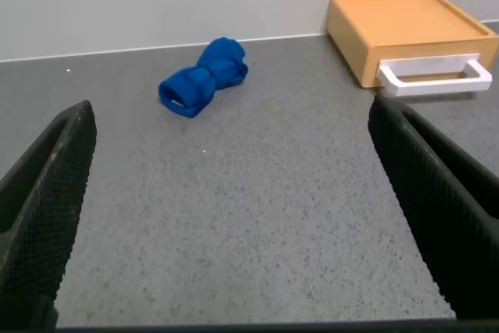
Distance of the handle from the lens?
1. 100.9 cm 2. 56.1 cm
2
Please, the length of the handle?
1. 7.2 cm 2. 15.5 cm
2
